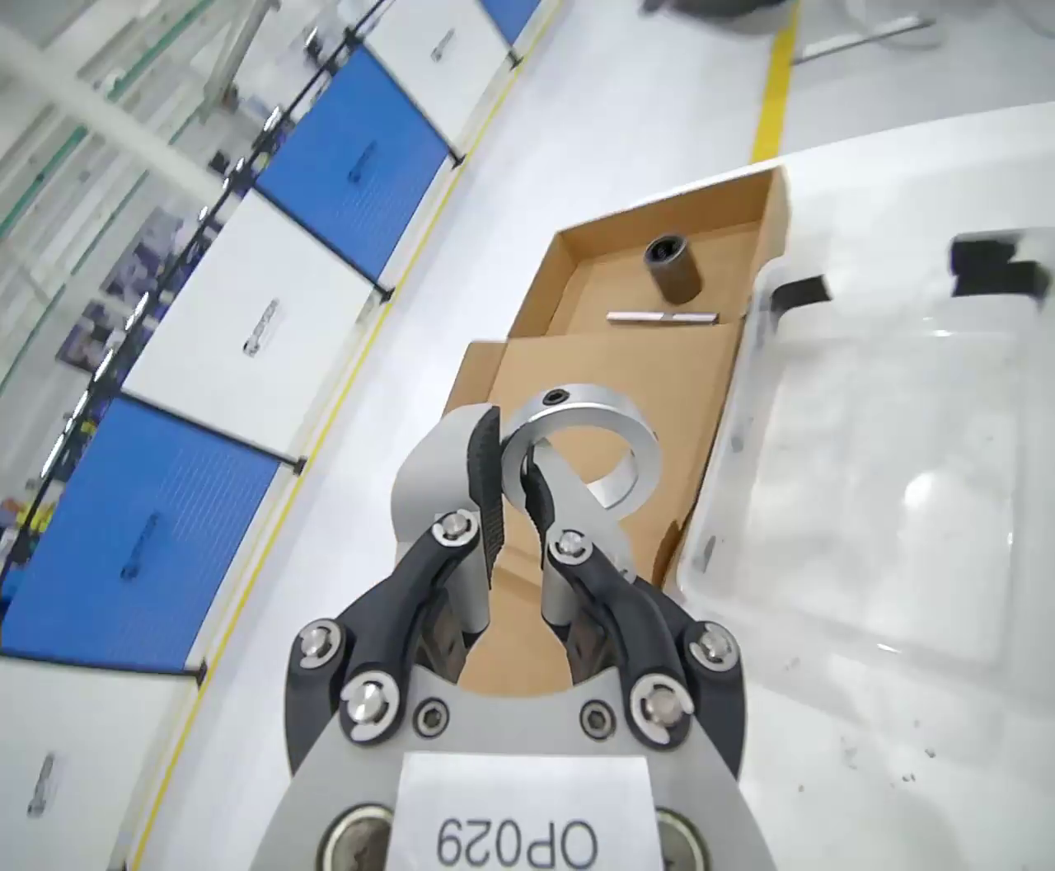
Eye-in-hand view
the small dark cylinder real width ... 0.05 m
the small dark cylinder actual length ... 0.08 m
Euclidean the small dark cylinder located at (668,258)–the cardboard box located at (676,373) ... 0.15 m
